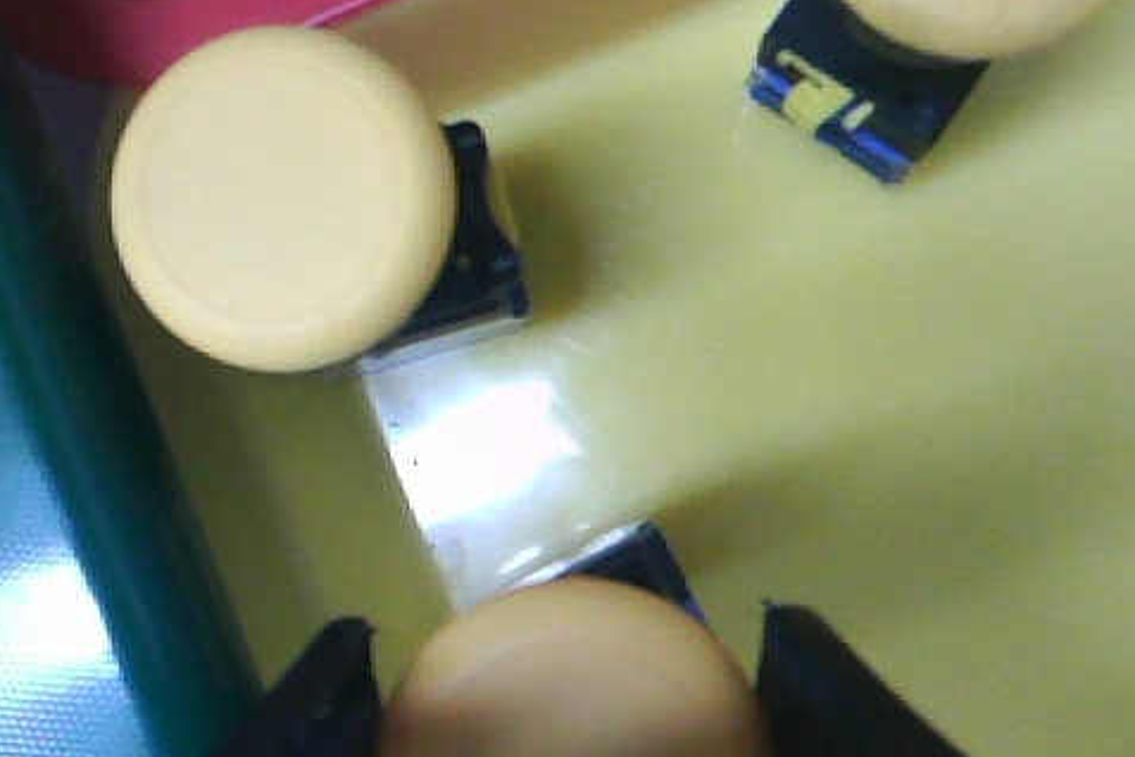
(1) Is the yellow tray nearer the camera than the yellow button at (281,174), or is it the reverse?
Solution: the yellow button
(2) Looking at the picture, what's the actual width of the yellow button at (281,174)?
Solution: around 3.8 cm
